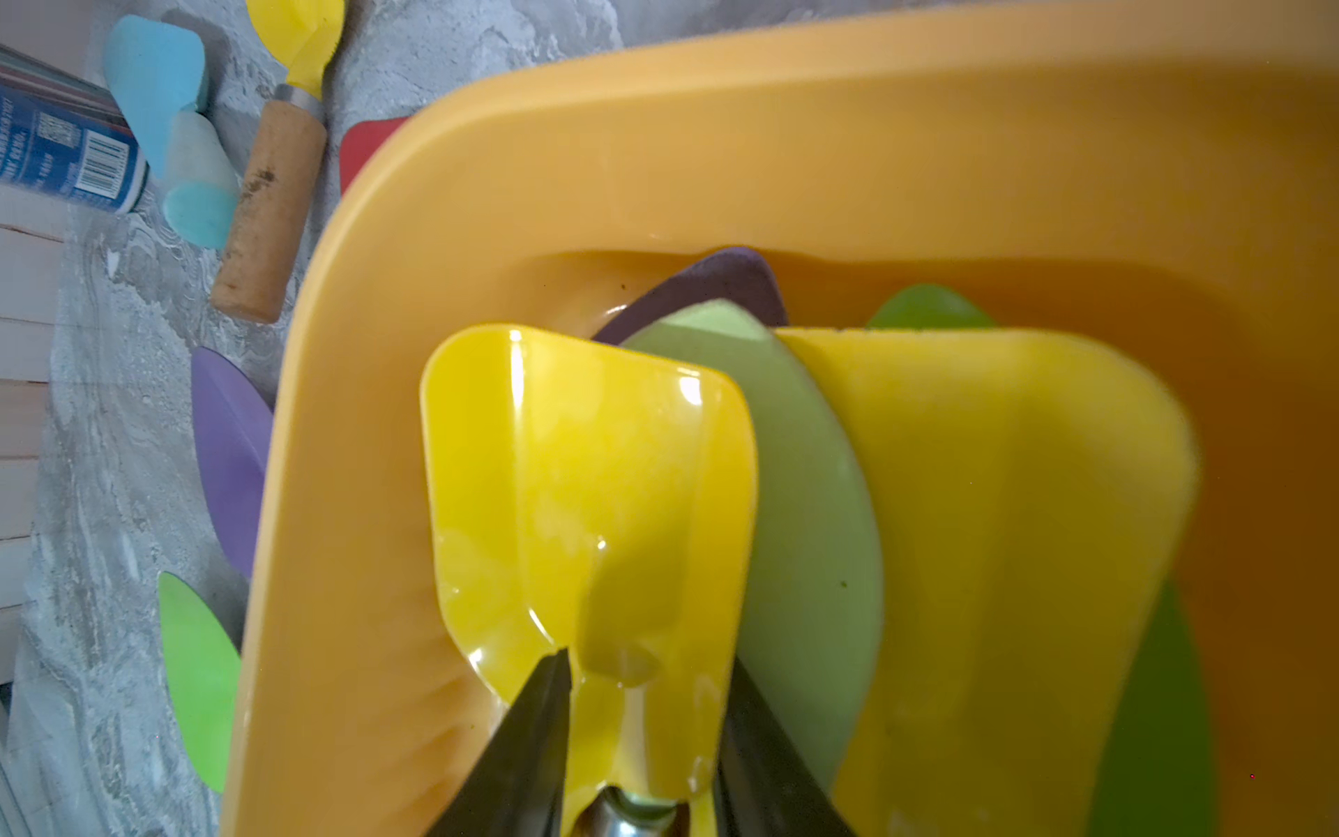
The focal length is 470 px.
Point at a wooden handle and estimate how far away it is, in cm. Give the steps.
Location: (286, 152)
Endpoints: (241, 318), (301, 107)
Span in the image = √((301 − 241)² + (318 − 107)²) = 219 px
Physical span ≈ 8.2 cm
Depth = focal length × physical span ÷ span in the image = 470 × 8.2 ÷ 219 = 17.6 cm
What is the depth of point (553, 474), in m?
0.086
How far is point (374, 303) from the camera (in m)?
0.091
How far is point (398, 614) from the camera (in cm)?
11.2
